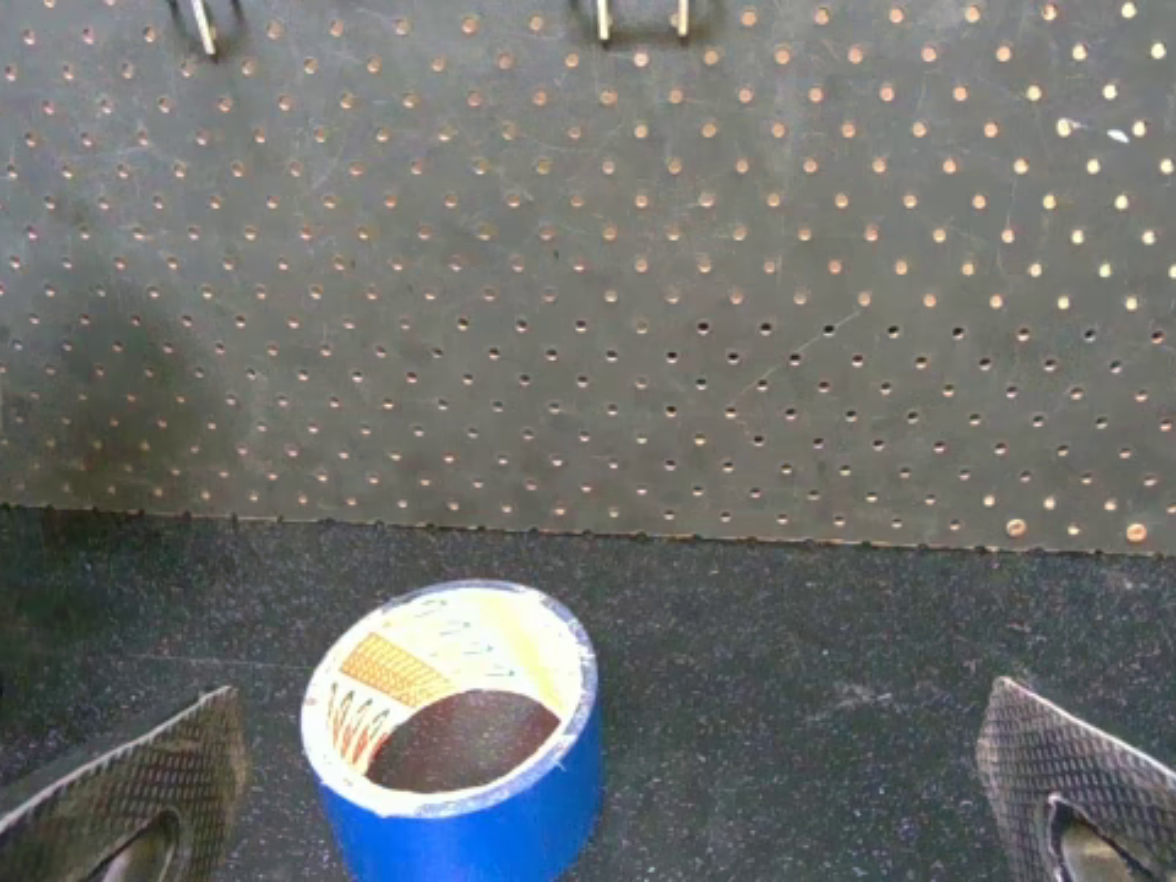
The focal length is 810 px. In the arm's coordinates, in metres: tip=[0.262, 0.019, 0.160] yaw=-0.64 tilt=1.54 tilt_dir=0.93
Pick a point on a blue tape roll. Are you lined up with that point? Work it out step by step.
Blue tape roll: at (456, 731)
Where the gripper would land, going straight down: below the image
Error right in the image: about -0.062 m
Error up in the image: about 0.125 m
Image right, in the arm's axes = (cos(yaw), sin(yaw)) = (cos(-0.64), sin(-0.64)) = (0.802, -0.597)
Image up, in the arm's axes = (-sin(yaw), cos(yaw)) = (0.597, 0.802)
Move = error right * image right + error up * image up = -0.062 * (0.802, -0.597) + 0.125 * (0.597, 0.802) = (0.025, 0.137) m
Goal = tip + move = (0.262, 0.019) + (0.025, 0.137) = (0.287, 0.156) m
Length of the move = sqrt(0.025^2 + 0.137^2) = 0.139 m
Lined up (within 0.02 m)? 0.139 >= 0.02, so no
